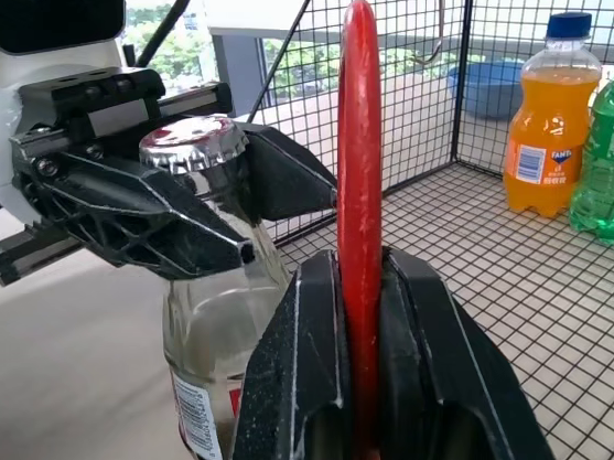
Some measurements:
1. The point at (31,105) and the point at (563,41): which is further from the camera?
the point at (563,41)
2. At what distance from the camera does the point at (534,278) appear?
30.7 centimeters
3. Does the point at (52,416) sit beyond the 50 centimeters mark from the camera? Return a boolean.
false
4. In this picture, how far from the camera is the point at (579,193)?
33.3 centimeters
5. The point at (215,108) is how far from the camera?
18.8 centimeters
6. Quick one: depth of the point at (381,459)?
6.3 centimeters
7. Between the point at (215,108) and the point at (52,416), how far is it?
20.3 centimeters
